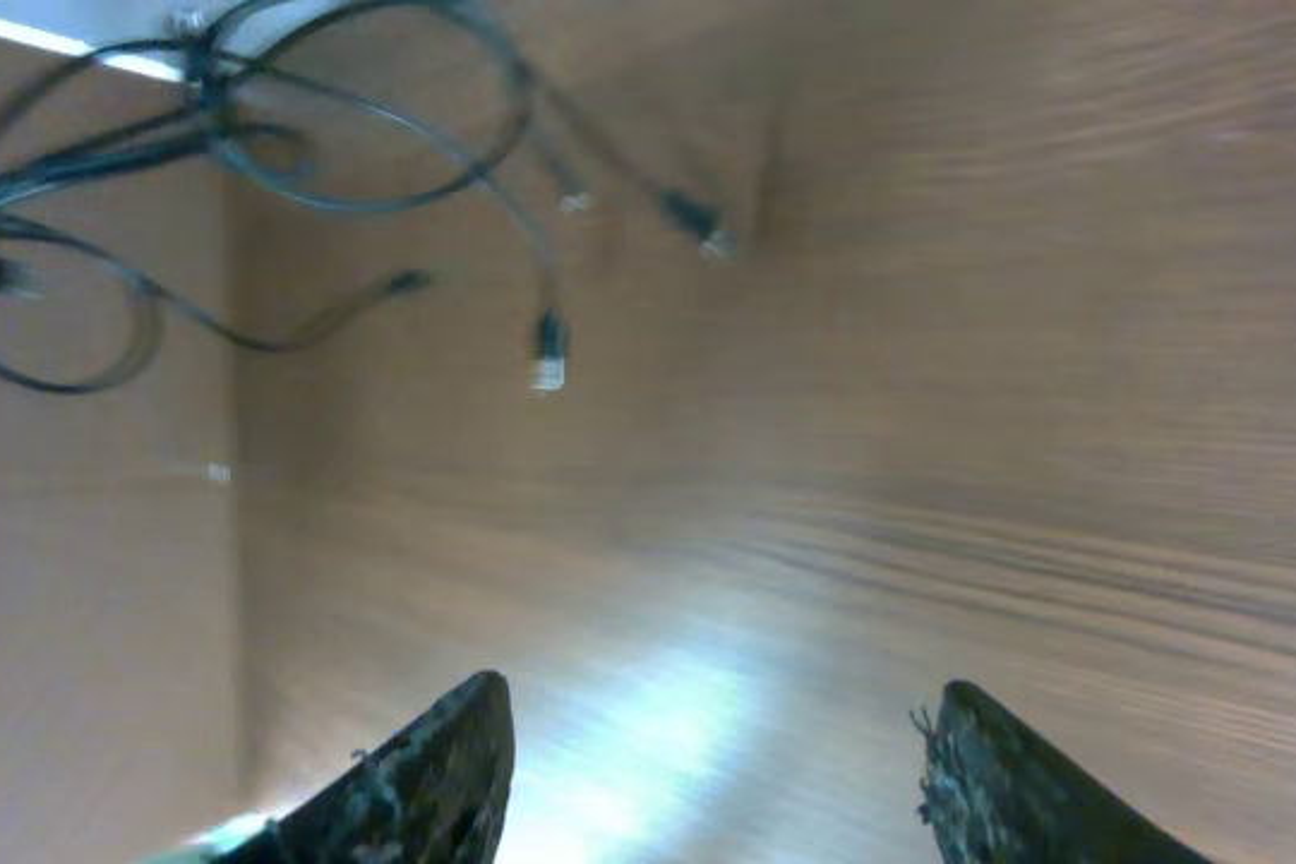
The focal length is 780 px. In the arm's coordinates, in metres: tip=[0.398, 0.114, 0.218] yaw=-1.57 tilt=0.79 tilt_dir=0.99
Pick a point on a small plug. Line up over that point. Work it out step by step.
Small plug: pixel (553, 325)
Where the gripper would land: (1153, 521)
Error right in the image ≈ -0.338 m
Error up in the image ≈ 0.088 m
Image right, in the arm's axes = (cos(yaw), sin(yaw)) = (cos(-1.57), sin(-1.57)) = (0.001, -1.000)
Image up, in the arm's axes = (-sin(yaw), cos(yaw)) = (1.000, 0.001)
Move = error right · image right + error up · image up = -0.338 · (0.001, -1.000) + 0.088 · (1.000, 0.001) = (0.088, 0.338) m
New position = tip + move = (0.398, 0.114) + (0.088, 0.338) = (0.486, 0.452) m
Distance to move = √(0.088² + 0.338²) = 0.349 m
Already lined up (within 0.02 m)? 0.349 ≥ 0.02, so no
